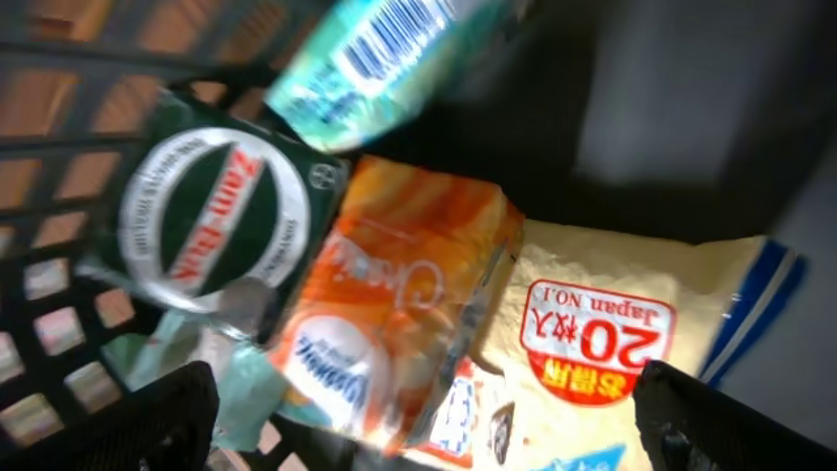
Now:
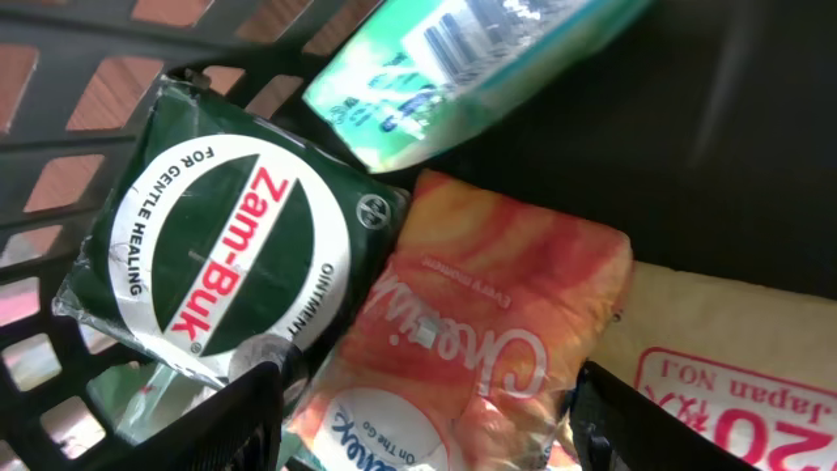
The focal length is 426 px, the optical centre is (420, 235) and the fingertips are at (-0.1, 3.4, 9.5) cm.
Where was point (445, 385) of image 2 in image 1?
[373, 305]
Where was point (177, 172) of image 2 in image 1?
[172, 158]
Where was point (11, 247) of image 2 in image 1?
[42, 231]
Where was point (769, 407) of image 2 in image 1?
[617, 316]
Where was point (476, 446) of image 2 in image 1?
[395, 344]
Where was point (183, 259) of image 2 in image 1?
[179, 224]
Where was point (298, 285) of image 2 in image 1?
[268, 238]
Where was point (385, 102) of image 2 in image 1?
[322, 101]
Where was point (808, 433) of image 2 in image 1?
[643, 332]
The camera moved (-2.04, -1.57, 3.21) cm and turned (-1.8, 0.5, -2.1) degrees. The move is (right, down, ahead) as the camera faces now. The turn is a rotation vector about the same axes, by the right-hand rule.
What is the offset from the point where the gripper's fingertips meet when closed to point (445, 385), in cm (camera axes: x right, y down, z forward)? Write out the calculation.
Same point in image 1: (373, 305)
Lens distortion: small
Corrected for the turn = (373, 305) rotated by (1.8, -0.5, 2.1) degrees = (367, 290)
Parallax in y = 290 - 385 = -95 px
Pixels from centre = 290 - 235 = 55 px
Depth = (focal length * move down - pixels from centre * move ahead) / parallax = (426 * (-1.57) - 55 * 3.21) / (-95) = (-668.82 - 176.55) / (-95) = -845.37 / (-95) = 8.9 cm
Right of the camera = (x - centre x) * depth / focal length = (445 - 420) * 8.9 / 426 = 0.5 cm
Down from the camera = (y - centre y) * depth / focal length = (385 - 235) * 8.9 / 426 = 3.1 cm
From the fingertips = (right, down, depth) - fingertips = (0.5, 3.1, 8.9) - (-0.1, 3.4, 9.5) = (0.6, -0.3, -0.6) cm
Between the fingers? yes
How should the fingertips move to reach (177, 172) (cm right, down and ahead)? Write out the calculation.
Same point in image 1: (172, 158)
Lens distortion: small
Corrected for the turn = (172, 158) rotated by (1.8, -0.5, 2.1) degrees = (169, 134)
Parallax in y = 134 - 172 = -38 px
Pixels from centre = 134 - 235 = -101 px
Depth = (focal length * move down - pixels from centre * move ahead) / parallax = (426 * (-1.57) - (-101) * 3.21) / (-38) = (-668.82 - (-324.21)) / (-38) = -344.61 / (-38) = 9.1 cm
Right of the camera = (x - centre x) * depth / focal length = (177 - 420) * 9.1 / 426 = -5.2 cm
Down from the camera = (y - centre y) * depth / focal length = (172 - 235) * 9.1 / 426 = -1.3 cm
From the fingertips = (right, down, depth) - fingertips = (-5.2, -1.3, 9.1) - (-0.1, 3.4, 9.5) = (-5.1, -4.7, -0.4) cm
Between the fingers? no
